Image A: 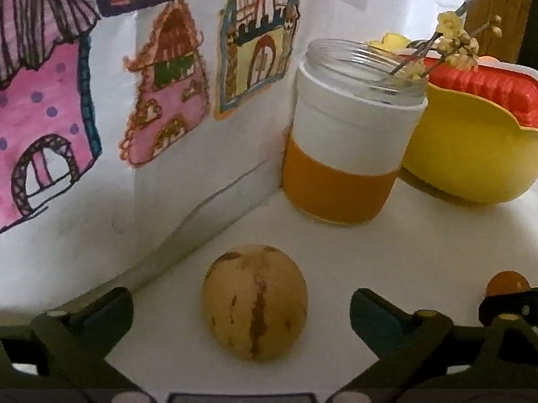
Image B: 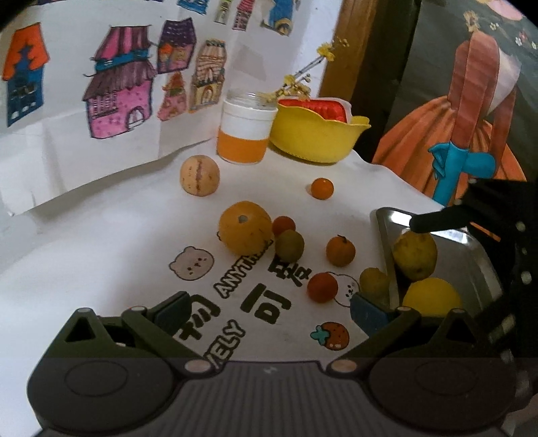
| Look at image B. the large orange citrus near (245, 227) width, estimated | 1.7 in |
